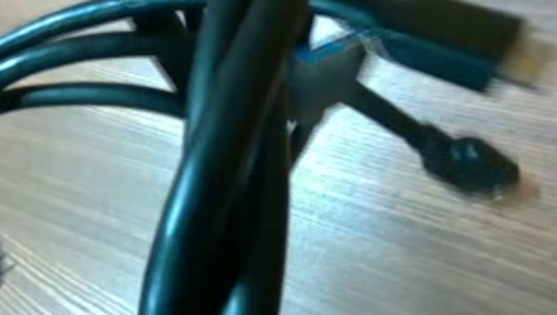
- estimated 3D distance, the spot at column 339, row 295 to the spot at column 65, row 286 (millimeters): 223
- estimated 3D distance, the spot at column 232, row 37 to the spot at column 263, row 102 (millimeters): 9
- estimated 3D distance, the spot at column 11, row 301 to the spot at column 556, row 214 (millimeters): 401
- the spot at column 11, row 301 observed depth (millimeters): 465
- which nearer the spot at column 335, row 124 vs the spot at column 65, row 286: spot at column 335, row 124
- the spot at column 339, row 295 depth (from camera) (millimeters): 329
